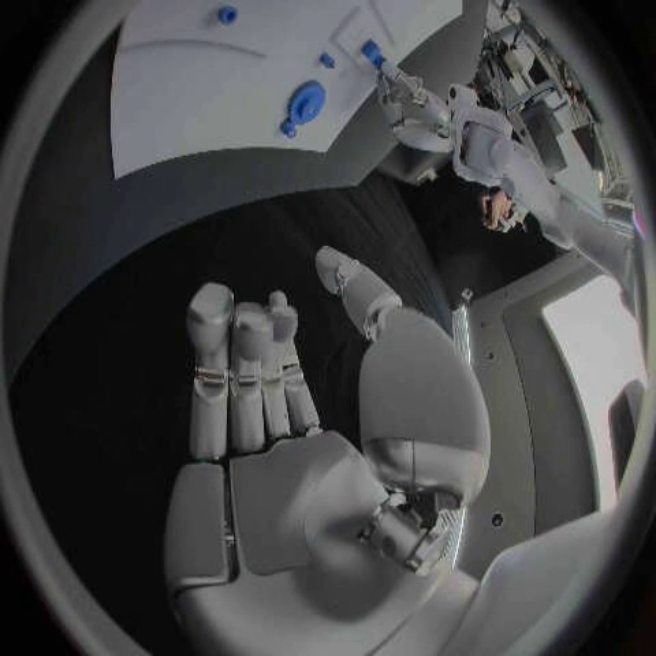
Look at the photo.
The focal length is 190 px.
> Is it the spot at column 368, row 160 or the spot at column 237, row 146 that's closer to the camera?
The spot at column 237, row 146
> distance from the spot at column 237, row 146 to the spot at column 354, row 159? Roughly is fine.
44 centimeters
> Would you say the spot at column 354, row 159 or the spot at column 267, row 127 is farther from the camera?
The spot at column 354, row 159
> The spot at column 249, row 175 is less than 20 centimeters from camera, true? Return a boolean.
False
